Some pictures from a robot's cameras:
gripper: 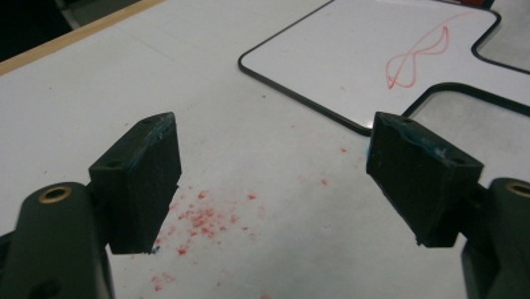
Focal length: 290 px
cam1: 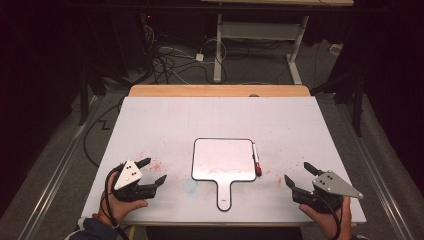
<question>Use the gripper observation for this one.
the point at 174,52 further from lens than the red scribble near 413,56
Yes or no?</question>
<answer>yes</answer>
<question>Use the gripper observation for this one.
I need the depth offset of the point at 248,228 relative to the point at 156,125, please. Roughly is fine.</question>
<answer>67 mm</answer>
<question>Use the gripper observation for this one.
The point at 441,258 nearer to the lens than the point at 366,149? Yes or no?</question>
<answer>yes</answer>
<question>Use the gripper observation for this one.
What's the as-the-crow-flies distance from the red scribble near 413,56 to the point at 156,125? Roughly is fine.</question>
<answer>230 mm</answer>
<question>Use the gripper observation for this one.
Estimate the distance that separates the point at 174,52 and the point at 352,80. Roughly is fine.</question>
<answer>189 mm</answer>
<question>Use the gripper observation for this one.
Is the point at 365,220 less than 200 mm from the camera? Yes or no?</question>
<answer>yes</answer>
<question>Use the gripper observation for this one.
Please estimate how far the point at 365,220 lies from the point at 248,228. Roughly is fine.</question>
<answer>65 mm</answer>
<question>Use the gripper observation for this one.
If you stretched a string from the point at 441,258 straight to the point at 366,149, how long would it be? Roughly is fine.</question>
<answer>75 mm</answer>
